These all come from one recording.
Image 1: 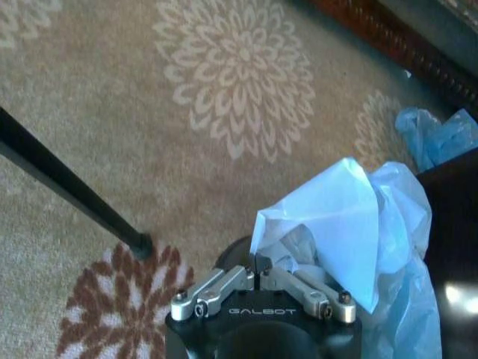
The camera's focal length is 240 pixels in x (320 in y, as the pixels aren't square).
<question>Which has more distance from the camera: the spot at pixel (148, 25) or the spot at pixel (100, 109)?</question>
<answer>The spot at pixel (148, 25).</answer>
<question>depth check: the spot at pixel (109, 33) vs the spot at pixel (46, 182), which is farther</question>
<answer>The spot at pixel (109, 33).</answer>
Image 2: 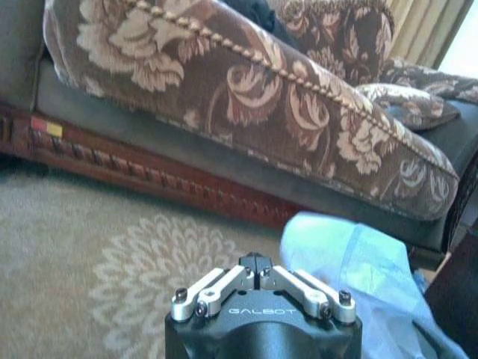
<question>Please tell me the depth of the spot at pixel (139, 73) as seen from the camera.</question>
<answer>0.470 meters.</answer>
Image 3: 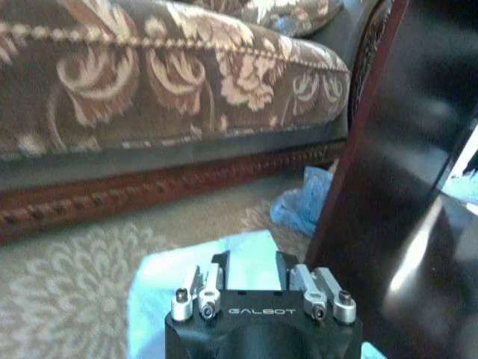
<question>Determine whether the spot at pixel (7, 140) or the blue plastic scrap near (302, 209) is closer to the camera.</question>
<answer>The spot at pixel (7, 140).</answer>
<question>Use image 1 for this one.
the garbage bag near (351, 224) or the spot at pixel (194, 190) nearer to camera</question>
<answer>The garbage bag near (351, 224).</answer>
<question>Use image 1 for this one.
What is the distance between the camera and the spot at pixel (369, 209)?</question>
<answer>0.208 meters.</answer>
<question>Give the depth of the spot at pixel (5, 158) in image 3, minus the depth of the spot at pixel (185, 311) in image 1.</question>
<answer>0.291 meters.</answer>
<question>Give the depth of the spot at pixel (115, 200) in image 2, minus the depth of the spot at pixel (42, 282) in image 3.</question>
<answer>0.127 meters.</answer>
